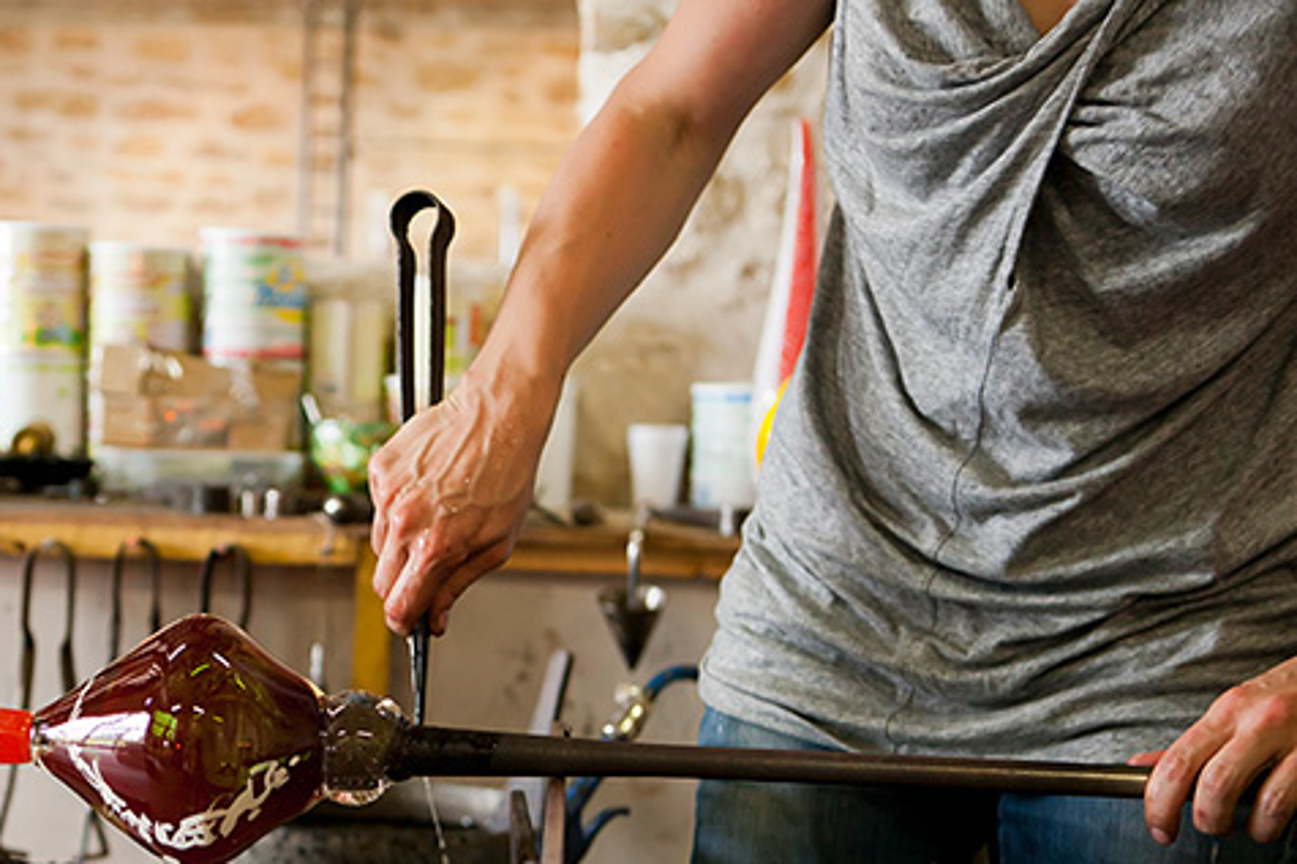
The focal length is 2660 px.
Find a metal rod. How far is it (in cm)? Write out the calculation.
Position in the image: (750, 767)
Endpoints: (401, 750), (1148, 778)
Size in the image = √((1148 − 401)² + (778 − 750)²) = 748 px
Real size ≈ 47.0 cm
Distance from the camera = focal length × real size ÷ size in the image = 2660 × 47.0 ÷ 748 = 167.1 cm
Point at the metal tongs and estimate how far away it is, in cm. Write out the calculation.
Position in the image: (434, 358)
Endpoints: (418, 189), (418, 723)
Size in the image = 723 − 189 = 534 px
Real size ≈ 35.8 cm
Distance from the camera = focal length × real size ÷ size in the image = 2660 × 35.8 ÷ 534 = 178.3 cm
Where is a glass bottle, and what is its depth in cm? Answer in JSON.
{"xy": [197, 739], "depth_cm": 165.2}
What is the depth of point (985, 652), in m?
1.872
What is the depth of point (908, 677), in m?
1.893
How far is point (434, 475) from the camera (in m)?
1.746
